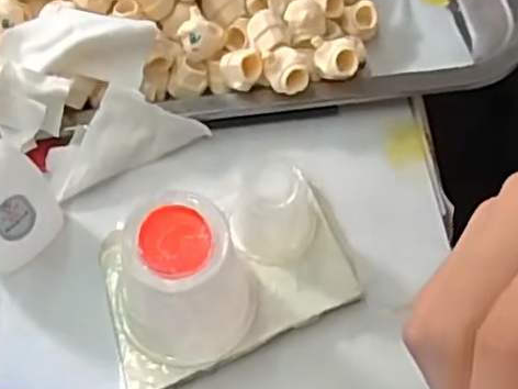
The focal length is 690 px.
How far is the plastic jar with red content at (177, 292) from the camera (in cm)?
27.1
